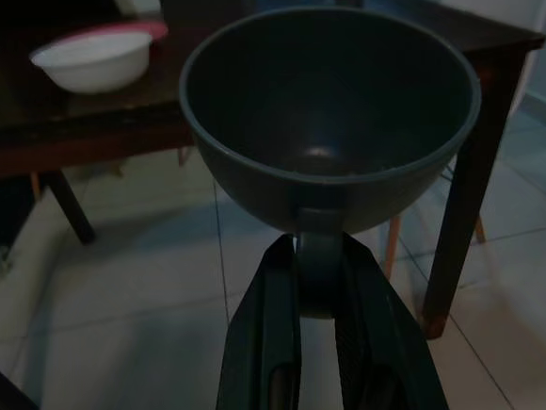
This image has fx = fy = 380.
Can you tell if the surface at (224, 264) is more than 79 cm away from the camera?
Yes.
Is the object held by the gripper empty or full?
It looks empty.
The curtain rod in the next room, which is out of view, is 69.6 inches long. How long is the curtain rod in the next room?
69.6 inches
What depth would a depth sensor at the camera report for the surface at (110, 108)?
Approx. 43.6 cm.
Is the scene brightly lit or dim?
The scene is dim, with dark shadows over much of it.
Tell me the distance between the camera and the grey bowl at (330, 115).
Approx. 15.7 cm.
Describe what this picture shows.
A gripper holds a dark grey bowl by its edge or handle above a pale tiled floor, with a dark wooden table and a white bowl behind it.
